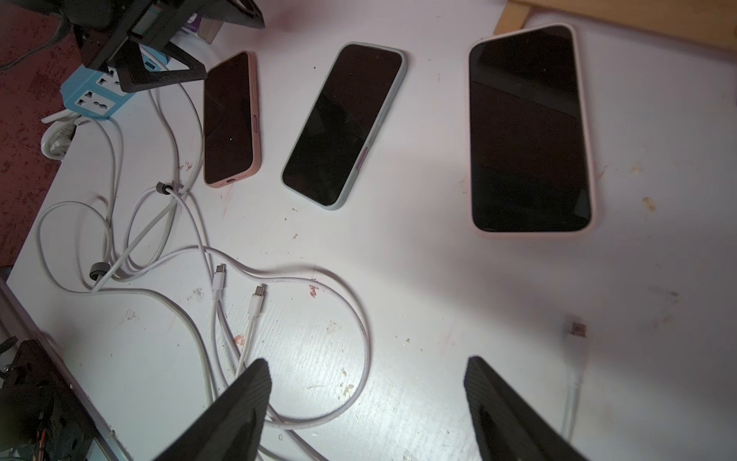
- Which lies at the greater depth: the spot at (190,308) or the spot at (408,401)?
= spot at (190,308)
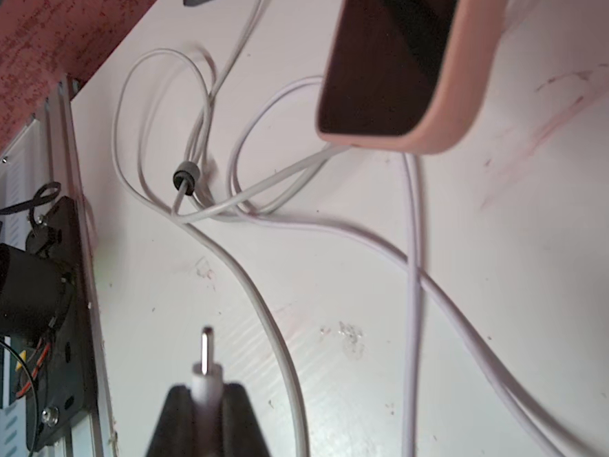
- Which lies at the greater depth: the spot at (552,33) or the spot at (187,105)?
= spot at (187,105)
